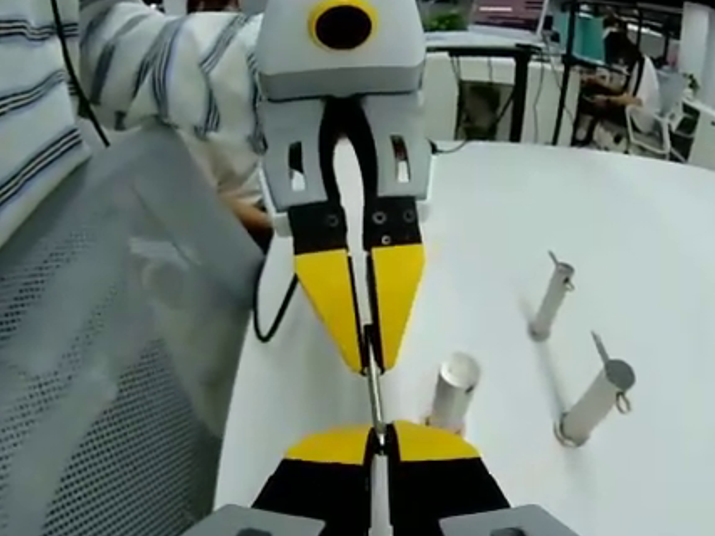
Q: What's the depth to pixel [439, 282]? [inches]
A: 11.4 in from the camera.
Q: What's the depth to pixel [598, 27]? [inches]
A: 45.3 in from the camera.
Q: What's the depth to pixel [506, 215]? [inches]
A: 14.4 in from the camera.
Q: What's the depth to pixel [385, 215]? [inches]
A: 5.5 in from the camera.
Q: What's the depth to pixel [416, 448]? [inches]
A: 3.6 in from the camera.
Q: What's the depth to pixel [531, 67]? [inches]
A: 62.4 in from the camera.
